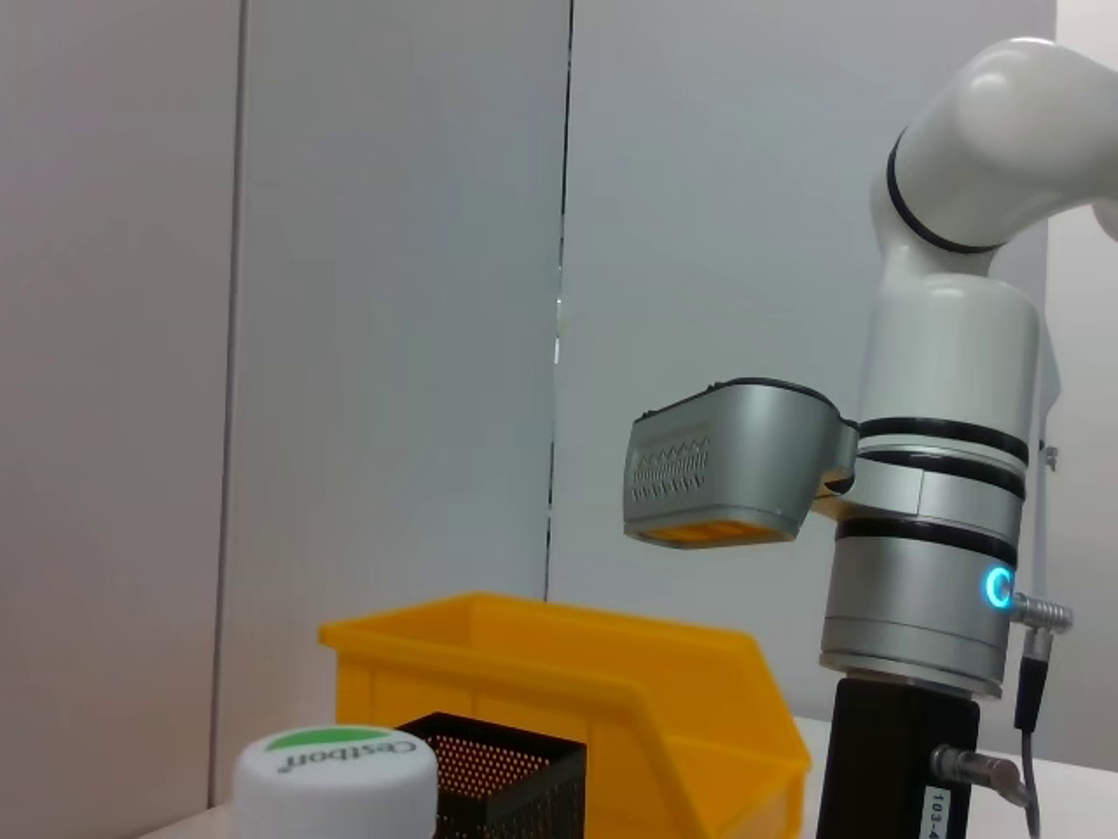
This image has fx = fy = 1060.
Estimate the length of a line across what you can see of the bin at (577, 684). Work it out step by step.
Physical size: about 24.4 cm
Opposite edges: (337, 685), (810, 757)
Apparent size = sqrt((810 - 337)^2 + (757 - 685)^2) = 478 px
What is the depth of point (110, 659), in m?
0.56
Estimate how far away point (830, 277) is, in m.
0.89
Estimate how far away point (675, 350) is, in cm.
94.5
